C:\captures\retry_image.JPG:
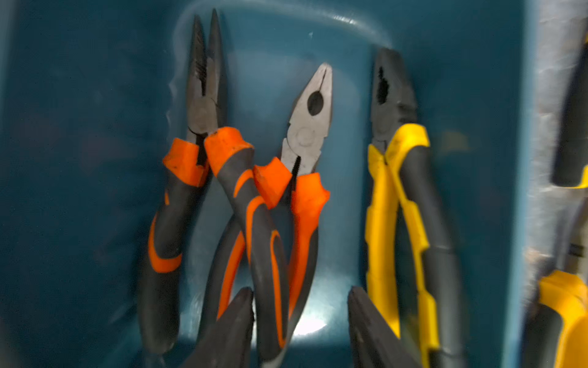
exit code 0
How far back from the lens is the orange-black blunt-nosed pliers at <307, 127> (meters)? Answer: From the viewpoint of this photo, the orange-black blunt-nosed pliers at <307, 127> are 0.113 m away.
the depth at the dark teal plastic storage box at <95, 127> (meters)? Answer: The dark teal plastic storage box at <95, 127> is at a depth of 0.072 m.
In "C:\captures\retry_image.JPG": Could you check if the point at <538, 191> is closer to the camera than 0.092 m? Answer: no
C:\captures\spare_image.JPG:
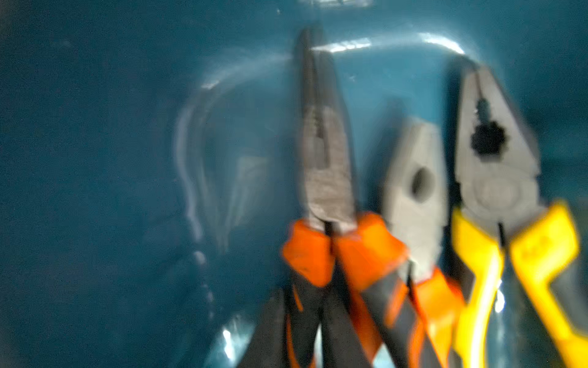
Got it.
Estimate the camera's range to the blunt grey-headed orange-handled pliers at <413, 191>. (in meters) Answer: Relative to the camera, the blunt grey-headed orange-handled pliers at <413, 191> sit at a depth of 0.078 m.
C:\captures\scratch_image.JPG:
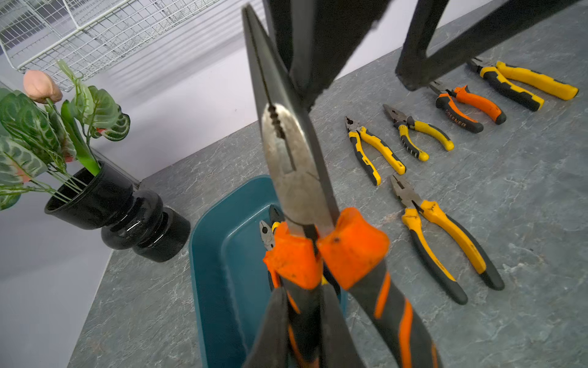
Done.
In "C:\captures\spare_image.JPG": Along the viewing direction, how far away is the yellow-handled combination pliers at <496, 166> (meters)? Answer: The photo places the yellow-handled combination pliers at <496, 166> at a depth of 0.073 m.
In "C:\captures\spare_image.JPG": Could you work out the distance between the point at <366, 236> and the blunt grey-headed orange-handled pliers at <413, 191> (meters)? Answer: The blunt grey-headed orange-handled pliers at <413, 191> lie at a distance from the point at <366, 236> of about 0.027 m.
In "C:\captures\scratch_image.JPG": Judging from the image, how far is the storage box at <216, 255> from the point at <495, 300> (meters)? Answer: In the real scene, the storage box at <216, 255> and the point at <495, 300> are separated by 0.362 m, point to point.
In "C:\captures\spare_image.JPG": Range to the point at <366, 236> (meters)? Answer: The point at <366, 236> is at a depth of 0.068 m.
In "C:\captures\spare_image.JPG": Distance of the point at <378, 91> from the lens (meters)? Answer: From where the picture was taken, the point at <378, 91> is about 0.084 m away.
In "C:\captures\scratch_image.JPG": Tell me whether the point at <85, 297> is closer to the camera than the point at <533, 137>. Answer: no
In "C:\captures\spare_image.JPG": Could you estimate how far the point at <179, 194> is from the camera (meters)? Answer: The camera sees the point at <179, 194> at a depth of 0.085 m.
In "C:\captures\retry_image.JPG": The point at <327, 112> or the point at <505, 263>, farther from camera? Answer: Comparing the point at <327, 112> with the point at <505, 263>, the object at greater depth is the point at <327, 112>.
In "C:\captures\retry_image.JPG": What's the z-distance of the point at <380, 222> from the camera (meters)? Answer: The camera is separated from the point at <380, 222> by 0.118 m.
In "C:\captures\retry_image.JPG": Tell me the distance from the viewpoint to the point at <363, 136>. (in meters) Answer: The point at <363, 136> has a depth from the camera of 0.133 m.
